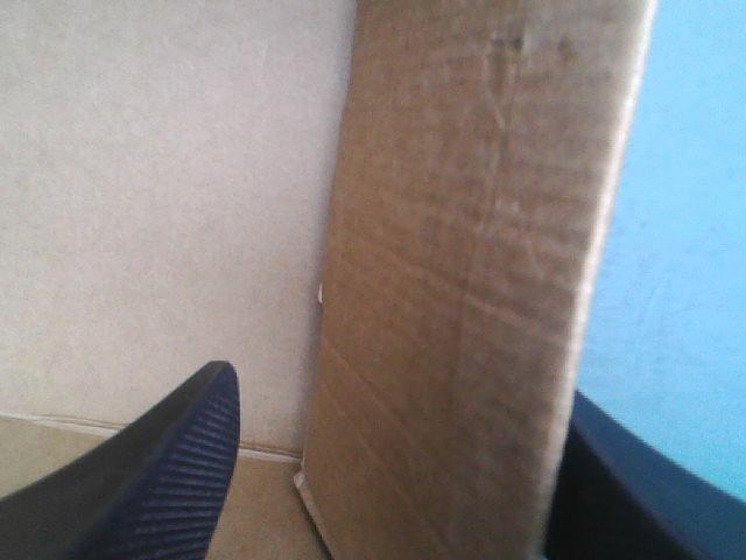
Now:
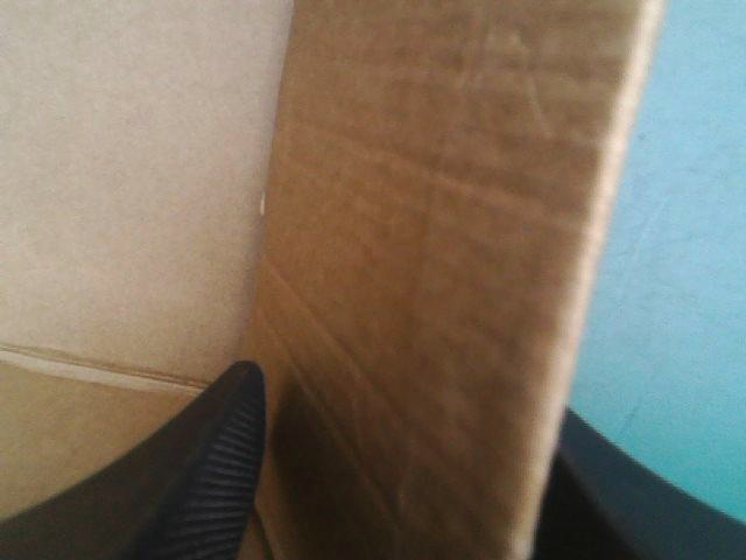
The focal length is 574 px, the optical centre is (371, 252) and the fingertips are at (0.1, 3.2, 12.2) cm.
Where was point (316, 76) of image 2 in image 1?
[363, 198]
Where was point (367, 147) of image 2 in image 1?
[410, 264]
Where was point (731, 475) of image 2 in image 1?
out of view
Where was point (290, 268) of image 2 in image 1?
[349, 351]
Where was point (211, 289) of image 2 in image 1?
[273, 366]
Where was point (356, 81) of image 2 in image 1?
[397, 210]
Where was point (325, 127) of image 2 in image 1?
[374, 241]
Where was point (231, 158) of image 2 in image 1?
[286, 254]
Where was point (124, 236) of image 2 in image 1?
[198, 324]
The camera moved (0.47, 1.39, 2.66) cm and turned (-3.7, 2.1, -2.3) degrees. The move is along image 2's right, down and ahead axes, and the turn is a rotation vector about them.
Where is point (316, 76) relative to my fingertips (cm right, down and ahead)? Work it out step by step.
In image 1: (363, 198)
Lens distortion: small
Without the rotation = (363, 198) rotated by (3.7, -2.1, 2.3) degrees = (345, 160)
Disparity in y = 160 - 76 = 84 px
Pixels from centre = 160 - 252 = -92 px
Depth = (focal length · move down - pixels from centre · move ahead) / disparity = (574 · 1.39 - (-92) · 2.66) / 84 = (797.86 - (-244.72)) / 84 = 1042.58 / 84 = 12.4 cm
Right of the camera = (x - centre x) · depth / focal length = (316 - 371) · 12.4 / 574 = -1.2 cm
Down from the camera = (y - centre y) · depth / focal length = (76 - 252) · 12.4 / 574 = -3.8 cm
Offset = (right, down, depth) - fingertips = (-1.2, -3.8, 12.4) - (0.1, 3.2, 12.2) = (-1.3, -7.0, 0.2) cm
Between the fingers? no
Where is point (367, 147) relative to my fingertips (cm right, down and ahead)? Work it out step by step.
In image 1: (410, 264)
Lens distortion: small
Without the rotation = (410, 264) rotated by (3.7, -2.1, 2.3) degrees = (389, 228)
Disparity in y = 228 - 147 = 81 px
Pixels from centre = 228 - 252 = -24 px
Depth = (focal length · move down - pixels from centre · move ahead) / disparity = (574 · 1.39 - (-24) · 2.66) / 81 = (797.86 - (-63.84)) / 81 = 861.7 / 81 = 10.6 cm
Right of the camera = (x - centre x) · depth / focal length = (367 - 371) · 10.6 / 574 = -0.1 cm
Down from the camera = (y - centre y) · depth / focal length = (147 - 252) · 10.6 / 574 = -1.9 cm
Offset = (right, down, depth) - fingertips = (-0.1, -1.9, 10.6) - (0.1, 3.2, 12.2) = (-0.2, -5.1, -1.6) cm
Between the fingers? no
